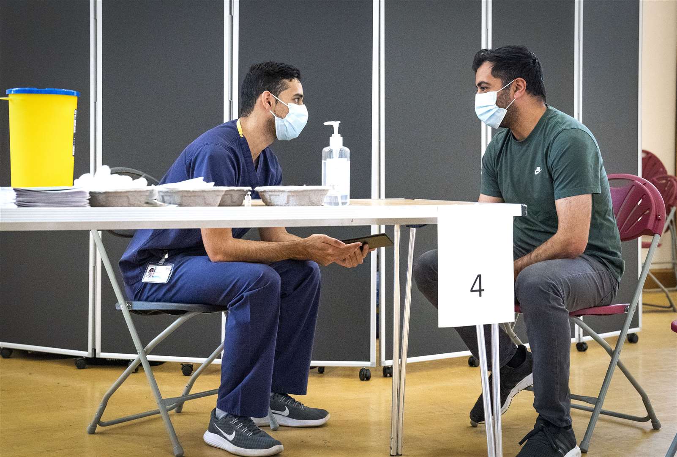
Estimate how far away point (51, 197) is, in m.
2.86
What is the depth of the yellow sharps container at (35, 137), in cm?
340.6
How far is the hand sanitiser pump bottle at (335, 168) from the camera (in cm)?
402.7
